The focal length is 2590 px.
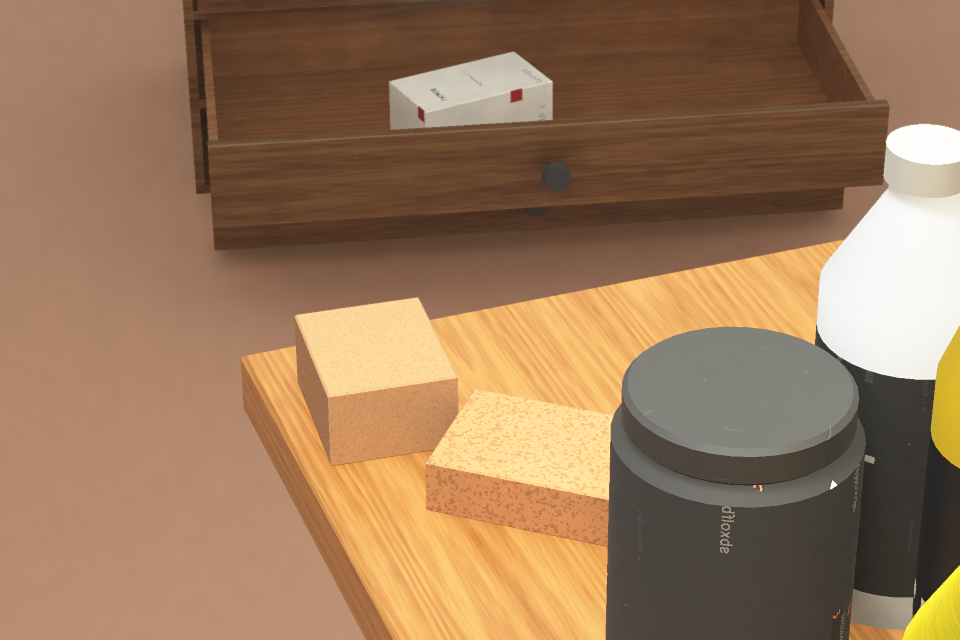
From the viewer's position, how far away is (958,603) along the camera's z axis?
565mm

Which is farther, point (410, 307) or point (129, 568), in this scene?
point (129, 568)

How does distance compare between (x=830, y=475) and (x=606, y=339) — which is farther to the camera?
(x=606, y=339)

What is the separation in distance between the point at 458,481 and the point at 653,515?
149mm

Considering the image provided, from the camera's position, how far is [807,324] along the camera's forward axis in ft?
3.772

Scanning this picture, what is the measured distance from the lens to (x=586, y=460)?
1.018 metres

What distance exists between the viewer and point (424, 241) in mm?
2578

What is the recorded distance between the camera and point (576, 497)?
39.41 inches

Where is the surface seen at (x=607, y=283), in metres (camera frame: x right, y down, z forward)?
(0.123, -0.035, 2.506)

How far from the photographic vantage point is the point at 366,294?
2491 mm

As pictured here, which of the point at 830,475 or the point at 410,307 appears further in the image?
the point at 410,307

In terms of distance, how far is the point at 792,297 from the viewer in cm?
117.0

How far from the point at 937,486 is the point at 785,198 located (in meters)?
1.742

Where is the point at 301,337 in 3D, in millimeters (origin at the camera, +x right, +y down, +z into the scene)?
(-75, 7, 1083)

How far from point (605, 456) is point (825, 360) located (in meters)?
0.139

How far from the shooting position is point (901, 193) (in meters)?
0.897

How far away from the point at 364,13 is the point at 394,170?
0.316m
